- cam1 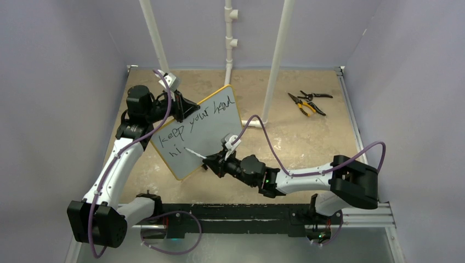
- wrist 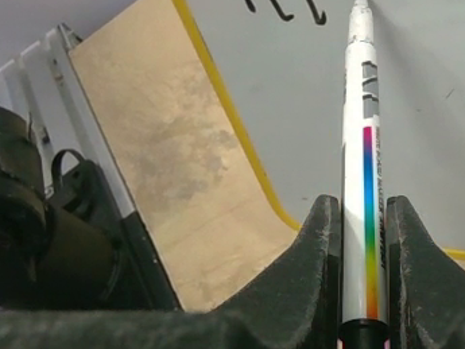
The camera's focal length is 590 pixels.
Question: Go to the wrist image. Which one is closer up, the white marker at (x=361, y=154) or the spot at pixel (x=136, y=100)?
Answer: the white marker at (x=361, y=154)

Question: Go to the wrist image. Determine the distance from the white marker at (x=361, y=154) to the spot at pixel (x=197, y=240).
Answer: roughly 26.1 cm

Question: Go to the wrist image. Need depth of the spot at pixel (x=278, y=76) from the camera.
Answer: roughly 26.0 cm

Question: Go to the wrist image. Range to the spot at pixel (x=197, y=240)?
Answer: roughly 40.1 cm

